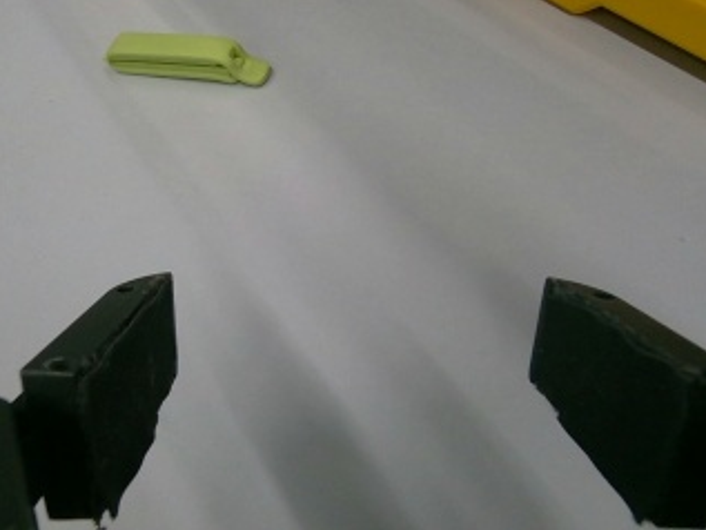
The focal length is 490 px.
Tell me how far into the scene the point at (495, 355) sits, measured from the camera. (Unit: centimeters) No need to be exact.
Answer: Maybe 13 centimeters.
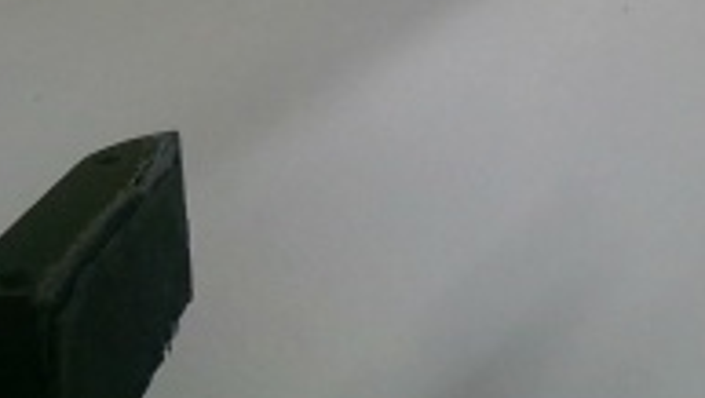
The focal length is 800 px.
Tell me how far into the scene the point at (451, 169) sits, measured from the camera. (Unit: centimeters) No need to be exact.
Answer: Maybe 20 centimeters.
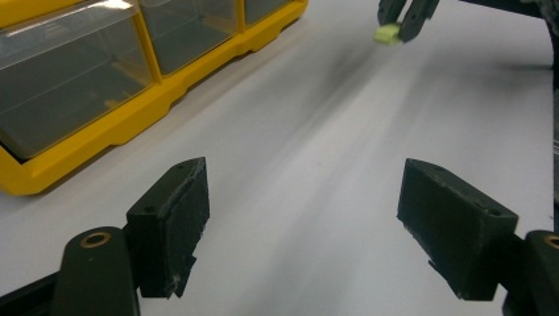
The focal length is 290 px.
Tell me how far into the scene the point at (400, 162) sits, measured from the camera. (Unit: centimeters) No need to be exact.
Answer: Maybe 25 centimeters.
